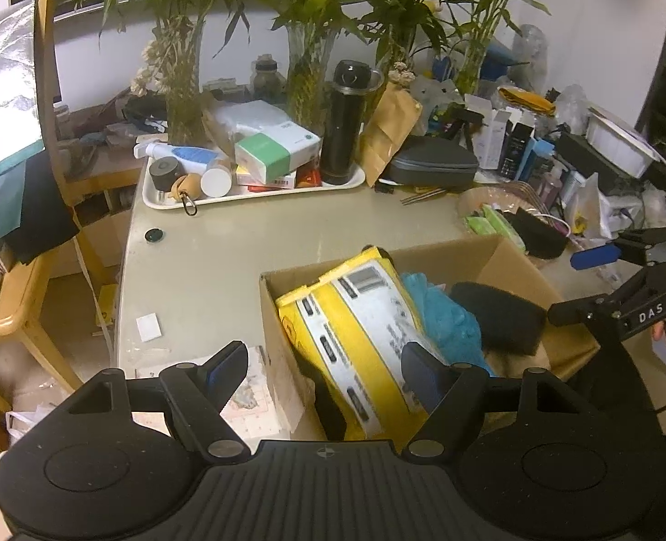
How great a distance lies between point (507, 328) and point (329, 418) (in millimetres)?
168

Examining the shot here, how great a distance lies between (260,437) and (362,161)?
553 mm

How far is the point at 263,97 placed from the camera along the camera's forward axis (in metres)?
0.90

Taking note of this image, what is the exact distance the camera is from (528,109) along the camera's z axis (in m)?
0.79

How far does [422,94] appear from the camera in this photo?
0.81m

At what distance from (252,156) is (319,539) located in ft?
1.84

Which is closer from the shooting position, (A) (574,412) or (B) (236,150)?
(A) (574,412)

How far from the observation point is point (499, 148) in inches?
29.15

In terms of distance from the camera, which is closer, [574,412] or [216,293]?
[574,412]

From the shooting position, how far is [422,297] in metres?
0.25

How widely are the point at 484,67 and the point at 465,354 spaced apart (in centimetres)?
126.3

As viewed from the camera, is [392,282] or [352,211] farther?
[352,211]

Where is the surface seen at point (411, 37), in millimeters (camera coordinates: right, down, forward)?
(183, -531, 626)

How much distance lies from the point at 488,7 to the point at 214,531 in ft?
3.23

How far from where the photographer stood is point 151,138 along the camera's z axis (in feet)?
2.13

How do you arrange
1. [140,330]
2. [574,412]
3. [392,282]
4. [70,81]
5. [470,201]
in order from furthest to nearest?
[70,81] > [470,201] > [140,330] > [392,282] > [574,412]

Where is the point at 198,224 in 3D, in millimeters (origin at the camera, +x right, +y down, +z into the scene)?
(-219, -75, 518)

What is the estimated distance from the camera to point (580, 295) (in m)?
0.54

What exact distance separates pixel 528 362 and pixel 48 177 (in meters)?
0.84

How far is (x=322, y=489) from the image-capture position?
1.93 inches

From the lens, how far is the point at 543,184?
65.8cm

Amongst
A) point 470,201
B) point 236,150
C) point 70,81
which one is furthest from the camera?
point 70,81

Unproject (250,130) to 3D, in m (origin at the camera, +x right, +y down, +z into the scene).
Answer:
(-0.159, -0.273, 0.605)
